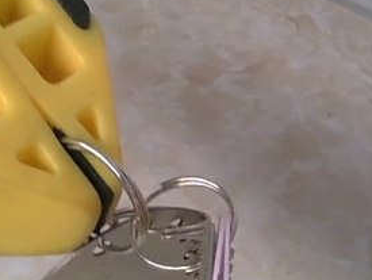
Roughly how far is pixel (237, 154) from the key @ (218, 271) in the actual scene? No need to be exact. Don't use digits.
fifteen inches
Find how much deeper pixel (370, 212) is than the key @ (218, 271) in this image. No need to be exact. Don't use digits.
thirteen inches
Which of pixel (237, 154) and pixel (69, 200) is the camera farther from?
pixel (237, 154)
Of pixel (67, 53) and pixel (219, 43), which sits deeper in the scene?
pixel (219, 43)
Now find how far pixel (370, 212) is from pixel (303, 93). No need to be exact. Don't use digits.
six inches
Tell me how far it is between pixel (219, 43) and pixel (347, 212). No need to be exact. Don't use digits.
ten inches
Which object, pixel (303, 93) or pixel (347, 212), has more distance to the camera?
pixel (303, 93)
